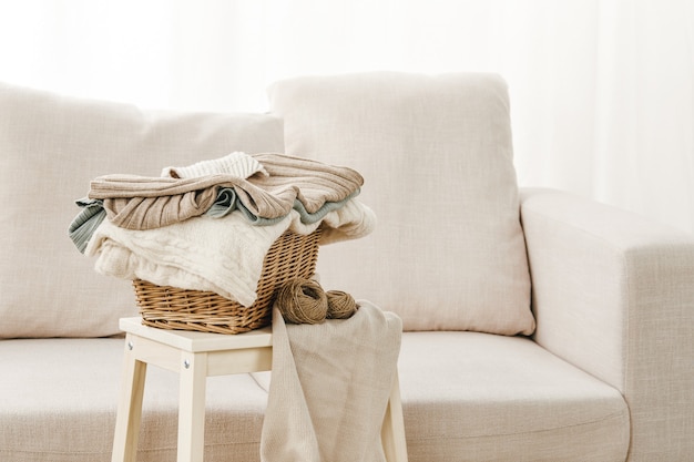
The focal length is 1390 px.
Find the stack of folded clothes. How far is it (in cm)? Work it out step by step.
Location: (215, 218)
Opposite edges: (71, 238), (370, 209)
Size in the image = √((370 − 71)² + (238 − 209)²) = 300 px
Real size ≈ 48.1 cm
Distance from the camera = focal length × real size / size in the image = 1390 × 48.1 / 300 = 222.9 cm
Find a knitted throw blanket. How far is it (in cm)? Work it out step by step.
Location: (212, 248)
Opposite edges: (94, 264), (374, 226)
Size in the image = √((374 − 94)² + (264 − 226)²) = 283 px
Real size ≈ 44.7 cm
Distance from the camera = focal length × real size / size in the image = 1390 × 44.7 / 283 = 219.6 cm
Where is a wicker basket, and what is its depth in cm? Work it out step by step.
Location: (226, 309)
Opposite edges: (144, 322), (317, 258)
Size in the image = √((317 − 144)² + (322 − 258)²) = 184 px
Real size ≈ 30.6 cm
Distance from the camera = focal length × real size / size in the image = 1390 × 30.6 / 184 = 231.2 cm
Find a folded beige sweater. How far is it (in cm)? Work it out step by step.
Location: (202, 192)
Opposite edges: (89, 196), (361, 178)
Size in the image = √((361 − 89)² + (196 − 178)²) = 273 px
Real size ≈ 44.0 cm
Distance from the camera = focal length × real size / size in the image = 1390 × 44.0 / 273 = 224.0 cm
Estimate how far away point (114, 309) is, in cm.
298.4
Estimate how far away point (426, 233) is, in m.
3.214
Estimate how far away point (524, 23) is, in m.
3.925
